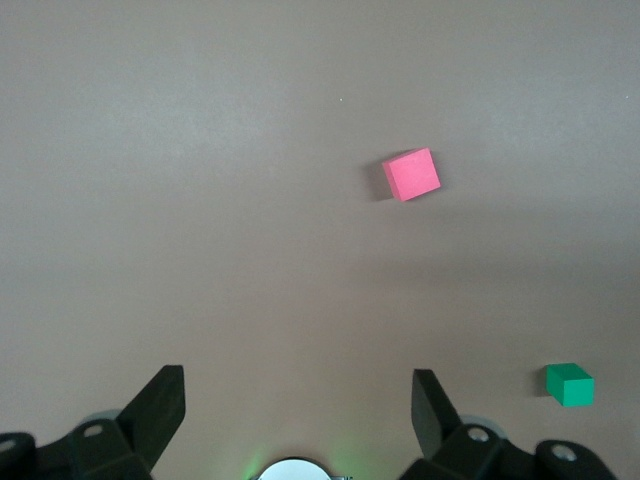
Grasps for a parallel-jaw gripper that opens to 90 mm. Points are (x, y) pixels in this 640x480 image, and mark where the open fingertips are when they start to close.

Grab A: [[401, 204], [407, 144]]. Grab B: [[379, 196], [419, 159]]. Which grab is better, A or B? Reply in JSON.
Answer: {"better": "A", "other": "finger_hits_object"}

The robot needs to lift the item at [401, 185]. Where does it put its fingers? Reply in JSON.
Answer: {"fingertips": [[403, 144], [419, 201]]}

